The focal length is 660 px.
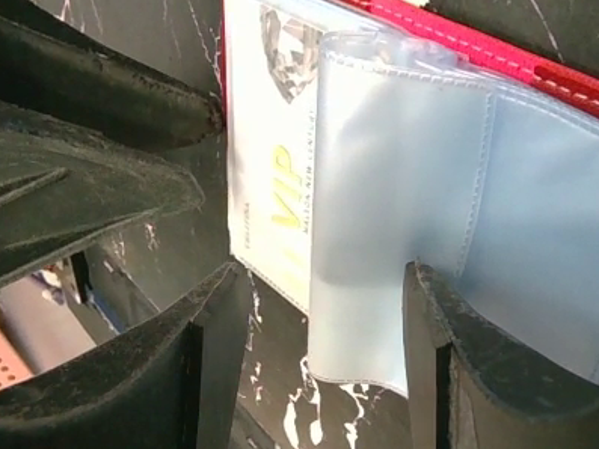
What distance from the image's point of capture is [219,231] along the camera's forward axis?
0.250m

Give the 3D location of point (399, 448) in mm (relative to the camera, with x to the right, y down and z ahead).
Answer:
(31, 70, 205)

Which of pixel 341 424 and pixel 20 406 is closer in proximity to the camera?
pixel 20 406

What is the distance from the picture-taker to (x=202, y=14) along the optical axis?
202mm

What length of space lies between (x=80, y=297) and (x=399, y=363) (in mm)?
337

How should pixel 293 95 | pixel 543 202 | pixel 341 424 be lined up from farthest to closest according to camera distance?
pixel 341 424 > pixel 293 95 > pixel 543 202

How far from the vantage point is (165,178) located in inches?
7.06

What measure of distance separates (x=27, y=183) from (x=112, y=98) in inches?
1.54

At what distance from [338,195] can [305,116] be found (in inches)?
0.99

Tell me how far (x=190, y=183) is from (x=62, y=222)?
1.57 inches

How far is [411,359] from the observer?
0.129 meters

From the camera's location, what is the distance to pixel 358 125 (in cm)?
13.9

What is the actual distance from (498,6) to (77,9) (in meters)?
0.216

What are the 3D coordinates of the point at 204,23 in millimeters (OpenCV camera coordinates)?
(-29, -62, 203)

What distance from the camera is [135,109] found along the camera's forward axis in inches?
8.05

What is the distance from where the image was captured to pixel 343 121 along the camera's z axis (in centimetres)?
14.1

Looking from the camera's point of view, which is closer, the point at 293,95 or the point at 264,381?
the point at 293,95

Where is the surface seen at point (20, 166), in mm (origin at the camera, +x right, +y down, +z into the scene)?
(-73, -15, 178)

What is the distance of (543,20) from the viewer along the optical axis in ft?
0.363

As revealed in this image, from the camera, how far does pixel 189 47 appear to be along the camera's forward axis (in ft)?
0.713

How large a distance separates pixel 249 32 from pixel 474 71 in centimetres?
6.8

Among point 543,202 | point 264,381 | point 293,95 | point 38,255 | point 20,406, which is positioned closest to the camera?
point 20,406

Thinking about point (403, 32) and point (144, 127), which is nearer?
point (403, 32)
